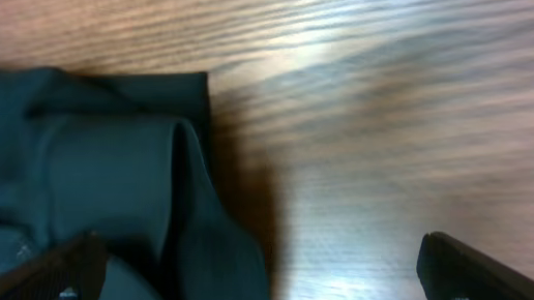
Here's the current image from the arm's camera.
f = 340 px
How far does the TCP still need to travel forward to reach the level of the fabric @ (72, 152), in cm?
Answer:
The fabric @ (72, 152): 5.6 centimetres.
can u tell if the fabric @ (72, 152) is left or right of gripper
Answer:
The fabric @ (72, 152)? left.
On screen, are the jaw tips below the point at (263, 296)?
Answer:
No.
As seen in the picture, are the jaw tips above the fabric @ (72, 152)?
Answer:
No.
